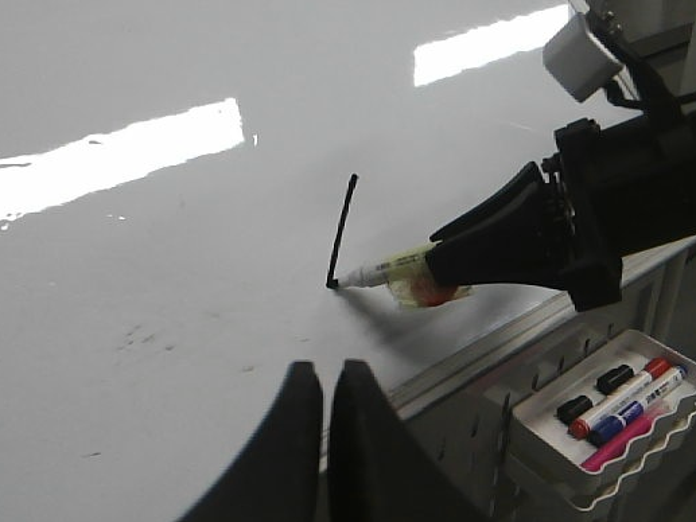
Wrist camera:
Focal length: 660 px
Give the depth of the small white tray @ (531, 443) relative to the camera. In millimetres, please. Roughly is fine.
580 mm

Give the depth of the single slanted black stroke @ (342, 228) relative to the camera. In millimetres, please. Roughly is fine.
417 mm

Give the depth of the white-and-yellow marker @ (383, 272) relative to the camera. In millimetres, please. Roughly is fine.
379 mm

Give the depth of pixel (120, 354) relative to the camera. In millimetres, please. Roughly is fine.
331 mm

